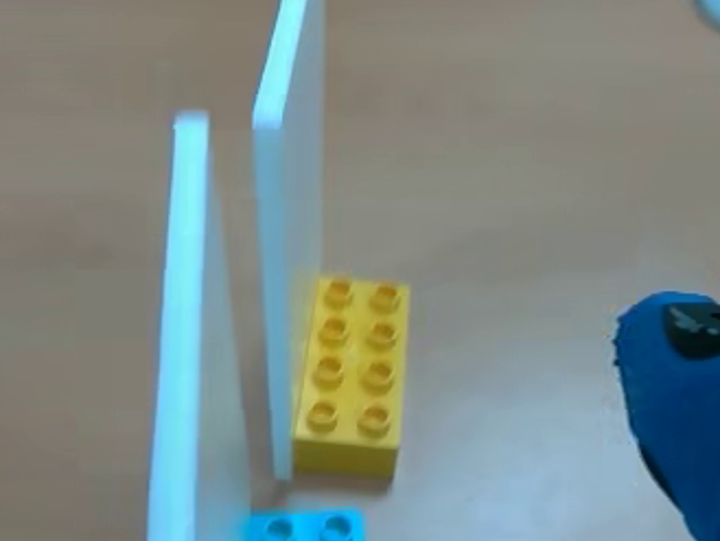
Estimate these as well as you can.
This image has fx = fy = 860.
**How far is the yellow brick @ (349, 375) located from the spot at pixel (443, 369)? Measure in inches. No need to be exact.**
2in.

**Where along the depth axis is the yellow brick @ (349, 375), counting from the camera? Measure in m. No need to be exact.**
0.27m.

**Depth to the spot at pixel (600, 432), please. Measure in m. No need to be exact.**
0.29m.

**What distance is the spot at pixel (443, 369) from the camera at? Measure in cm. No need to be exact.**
31cm.

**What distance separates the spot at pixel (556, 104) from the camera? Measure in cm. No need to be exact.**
41cm.

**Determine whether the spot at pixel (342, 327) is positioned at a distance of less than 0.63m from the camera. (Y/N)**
Y.

